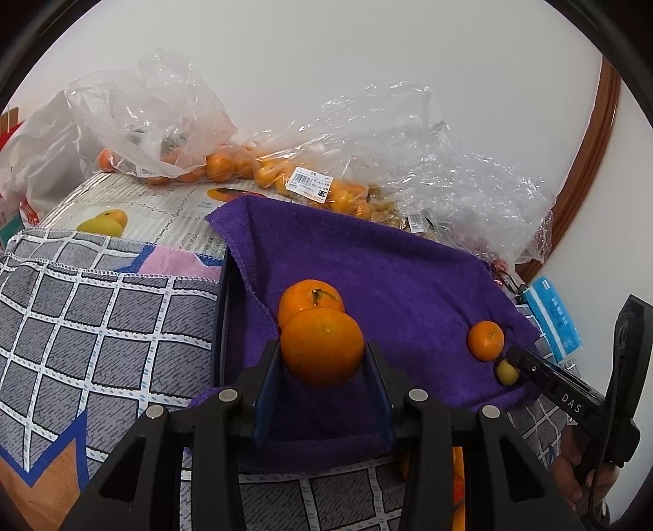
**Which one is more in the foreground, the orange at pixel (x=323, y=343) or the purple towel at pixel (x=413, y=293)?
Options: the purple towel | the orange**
the orange

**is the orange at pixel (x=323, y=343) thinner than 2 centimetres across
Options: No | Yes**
No

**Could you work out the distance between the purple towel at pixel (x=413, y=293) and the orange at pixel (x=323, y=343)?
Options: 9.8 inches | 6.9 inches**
6.9 inches

